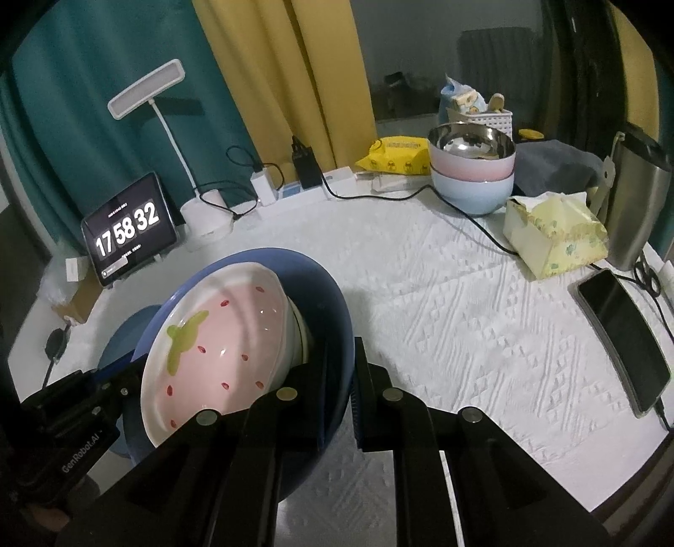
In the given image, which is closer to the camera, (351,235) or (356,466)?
(356,466)

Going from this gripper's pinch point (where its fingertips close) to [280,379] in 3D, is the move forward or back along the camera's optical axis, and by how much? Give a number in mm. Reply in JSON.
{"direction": "back", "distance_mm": 40}

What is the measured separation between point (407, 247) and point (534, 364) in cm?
19.4

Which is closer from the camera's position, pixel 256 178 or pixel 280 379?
pixel 280 379

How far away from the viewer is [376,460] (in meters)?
0.15

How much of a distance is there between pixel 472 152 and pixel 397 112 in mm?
436

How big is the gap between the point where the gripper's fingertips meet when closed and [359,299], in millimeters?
135

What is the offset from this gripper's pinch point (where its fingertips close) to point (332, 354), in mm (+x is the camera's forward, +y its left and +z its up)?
(-27, 2, 4)

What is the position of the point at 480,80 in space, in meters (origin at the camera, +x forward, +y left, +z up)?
(0.524, -0.444, 0.588)

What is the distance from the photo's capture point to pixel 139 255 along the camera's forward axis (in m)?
0.43

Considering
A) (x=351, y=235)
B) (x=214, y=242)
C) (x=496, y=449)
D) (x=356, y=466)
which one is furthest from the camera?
(x=214, y=242)

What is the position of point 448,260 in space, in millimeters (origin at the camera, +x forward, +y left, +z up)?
(263, -126, 16)

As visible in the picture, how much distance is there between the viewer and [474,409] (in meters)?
0.07

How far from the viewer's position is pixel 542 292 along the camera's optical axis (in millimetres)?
193

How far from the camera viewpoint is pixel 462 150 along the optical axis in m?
0.28

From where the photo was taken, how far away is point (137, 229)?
427 millimetres

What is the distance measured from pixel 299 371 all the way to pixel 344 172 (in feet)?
1.38

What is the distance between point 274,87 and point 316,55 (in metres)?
0.09

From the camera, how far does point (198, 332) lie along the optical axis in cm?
16.0

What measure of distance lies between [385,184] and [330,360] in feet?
1.16

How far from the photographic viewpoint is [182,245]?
1.535ft

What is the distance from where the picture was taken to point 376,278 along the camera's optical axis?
0.28 metres

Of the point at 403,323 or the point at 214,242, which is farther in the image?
the point at 214,242

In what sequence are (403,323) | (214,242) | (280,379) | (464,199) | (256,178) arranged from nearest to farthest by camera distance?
(280,379), (403,323), (464,199), (256,178), (214,242)

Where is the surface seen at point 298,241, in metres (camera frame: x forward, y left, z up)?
(0.366, 0.050, 0.047)

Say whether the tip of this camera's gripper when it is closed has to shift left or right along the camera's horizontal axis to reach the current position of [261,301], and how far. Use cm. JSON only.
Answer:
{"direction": "left", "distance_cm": 4.4}

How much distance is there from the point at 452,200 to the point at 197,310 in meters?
0.29
